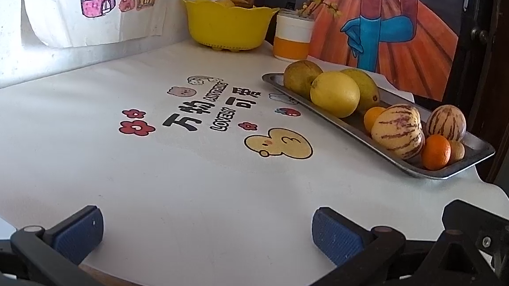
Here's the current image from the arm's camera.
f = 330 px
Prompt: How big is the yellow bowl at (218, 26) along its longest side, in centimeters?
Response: 16.3 cm

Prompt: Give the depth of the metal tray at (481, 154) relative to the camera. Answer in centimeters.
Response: 26.4 cm

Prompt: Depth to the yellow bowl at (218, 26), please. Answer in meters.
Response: 0.619 m

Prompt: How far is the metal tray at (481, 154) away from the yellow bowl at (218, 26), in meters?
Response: 0.506 m

